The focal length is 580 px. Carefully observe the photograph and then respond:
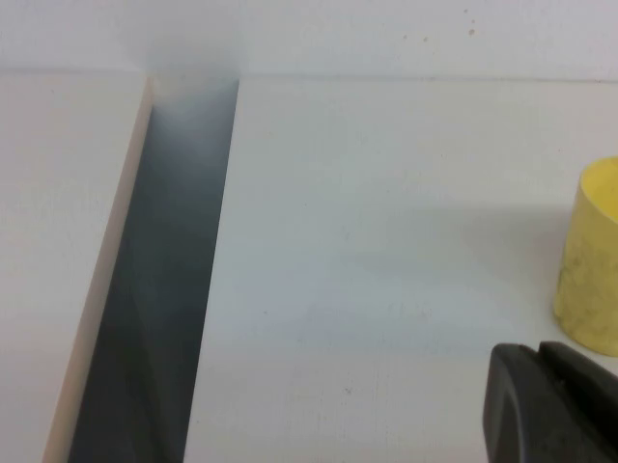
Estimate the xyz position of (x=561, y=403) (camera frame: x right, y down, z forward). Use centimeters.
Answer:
(3.8, 2.4, 8.7)

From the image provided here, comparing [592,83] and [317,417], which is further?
[592,83]

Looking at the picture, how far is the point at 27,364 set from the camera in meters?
0.302

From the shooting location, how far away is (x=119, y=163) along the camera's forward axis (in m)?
0.451

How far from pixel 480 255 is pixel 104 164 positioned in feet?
0.932

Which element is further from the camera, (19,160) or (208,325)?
(19,160)

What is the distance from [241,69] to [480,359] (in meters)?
0.373

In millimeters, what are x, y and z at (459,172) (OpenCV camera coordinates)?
(120, -52, 455)

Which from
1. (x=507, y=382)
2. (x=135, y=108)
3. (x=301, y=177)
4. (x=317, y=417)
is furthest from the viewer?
(x=135, y=108)

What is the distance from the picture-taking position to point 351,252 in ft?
1.239

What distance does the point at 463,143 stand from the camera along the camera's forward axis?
489 mm

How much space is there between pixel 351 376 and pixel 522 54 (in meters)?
0.410

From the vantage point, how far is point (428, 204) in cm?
42.0

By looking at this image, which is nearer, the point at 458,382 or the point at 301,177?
the point at 458,382

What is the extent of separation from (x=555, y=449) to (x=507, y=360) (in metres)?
0.028

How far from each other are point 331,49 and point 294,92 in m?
0.054

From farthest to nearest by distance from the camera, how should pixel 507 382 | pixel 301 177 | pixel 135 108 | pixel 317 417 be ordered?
pixel 135 108 → pixel 301 177 → pixel 317 417 → pixel 507 382

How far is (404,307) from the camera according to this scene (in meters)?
0.341

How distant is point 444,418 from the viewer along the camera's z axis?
0.284 m

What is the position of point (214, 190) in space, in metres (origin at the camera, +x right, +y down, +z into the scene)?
(-0.099, -0.054, 0.639)

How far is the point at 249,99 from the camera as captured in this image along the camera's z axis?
53.6 cm

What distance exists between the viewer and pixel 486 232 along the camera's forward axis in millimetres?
397

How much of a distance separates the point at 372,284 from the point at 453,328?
55 mm
